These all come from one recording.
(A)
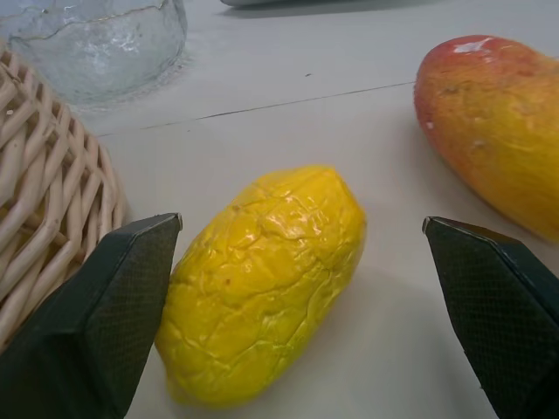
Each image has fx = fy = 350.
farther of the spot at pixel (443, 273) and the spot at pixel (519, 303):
the spot at pixel (443, 273)
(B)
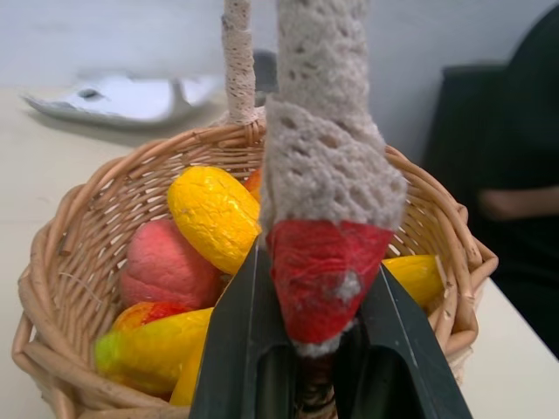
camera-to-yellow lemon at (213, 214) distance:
0.19m
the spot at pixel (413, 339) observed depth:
0.06m
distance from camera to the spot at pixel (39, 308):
0.12m
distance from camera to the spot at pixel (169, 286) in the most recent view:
0.19m
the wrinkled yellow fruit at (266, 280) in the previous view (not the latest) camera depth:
0.08m
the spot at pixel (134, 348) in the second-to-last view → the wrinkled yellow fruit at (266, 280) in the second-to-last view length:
0.03m
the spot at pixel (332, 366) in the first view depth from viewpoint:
0.10m
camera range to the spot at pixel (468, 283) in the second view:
0.13m
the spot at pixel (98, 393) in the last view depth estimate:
0.09m
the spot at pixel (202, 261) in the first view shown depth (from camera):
0.09m
